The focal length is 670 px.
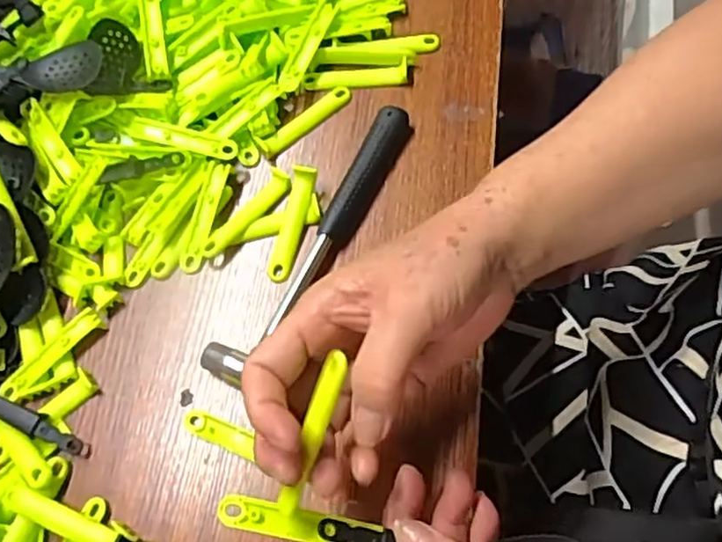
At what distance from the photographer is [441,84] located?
47.0 centimetres

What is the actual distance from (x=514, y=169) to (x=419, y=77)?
17.9cm

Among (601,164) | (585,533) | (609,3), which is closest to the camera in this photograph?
(601,164)

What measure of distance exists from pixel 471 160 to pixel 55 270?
286 millimetres

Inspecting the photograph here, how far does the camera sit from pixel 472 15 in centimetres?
49.1

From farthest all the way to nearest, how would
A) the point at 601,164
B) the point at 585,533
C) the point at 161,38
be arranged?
the point at 161,38
the point at 585,533
the point at 601,164

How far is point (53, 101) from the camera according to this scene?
44.9 centimetres

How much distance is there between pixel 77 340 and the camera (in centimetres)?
41.5

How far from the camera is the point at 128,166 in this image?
17.17 inches

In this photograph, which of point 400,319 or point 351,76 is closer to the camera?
point 400,319

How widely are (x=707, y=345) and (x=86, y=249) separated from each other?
0.386 meters

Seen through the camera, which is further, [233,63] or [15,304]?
[233,63]

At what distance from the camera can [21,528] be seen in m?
0.365

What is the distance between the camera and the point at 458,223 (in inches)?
11.96

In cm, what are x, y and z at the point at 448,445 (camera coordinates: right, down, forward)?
(4.9, 9.8, 37.9)

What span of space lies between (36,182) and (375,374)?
0.291m

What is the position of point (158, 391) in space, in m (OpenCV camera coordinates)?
(-0.123, 0.073, 0.399)

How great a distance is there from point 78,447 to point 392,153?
270 millimetres

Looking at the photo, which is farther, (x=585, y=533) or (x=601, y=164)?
(x=585, y=533)

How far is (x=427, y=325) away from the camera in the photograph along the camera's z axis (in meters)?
0.274

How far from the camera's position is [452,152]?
1.473 feet

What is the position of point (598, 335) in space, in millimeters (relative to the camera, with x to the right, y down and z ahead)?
(162, 44, 466)

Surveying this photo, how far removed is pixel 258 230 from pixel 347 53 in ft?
0.480
